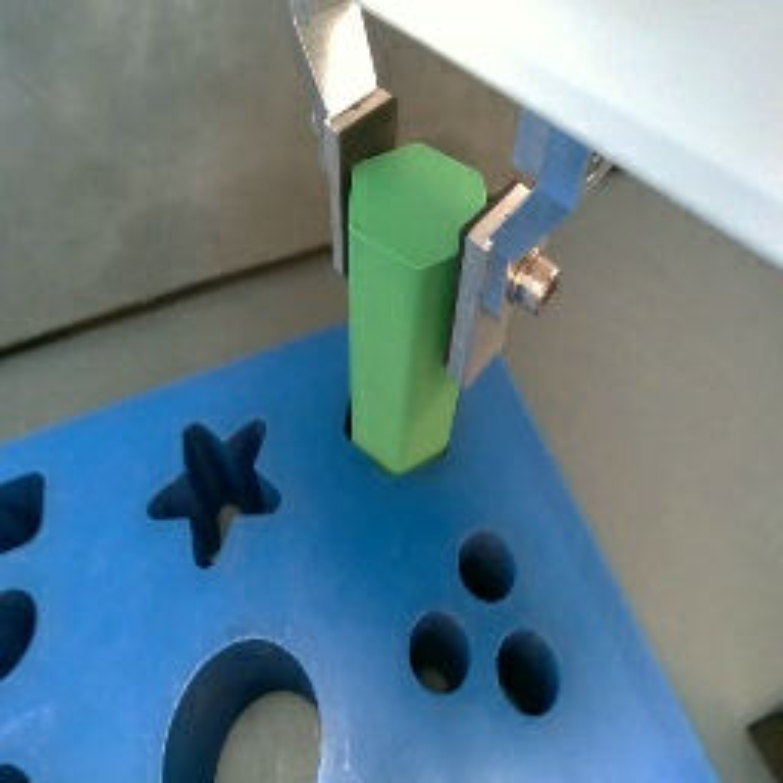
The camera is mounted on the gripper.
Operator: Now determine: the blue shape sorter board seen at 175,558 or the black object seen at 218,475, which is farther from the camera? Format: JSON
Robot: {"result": "black object"}
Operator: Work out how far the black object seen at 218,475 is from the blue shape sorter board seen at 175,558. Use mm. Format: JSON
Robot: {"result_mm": 45}
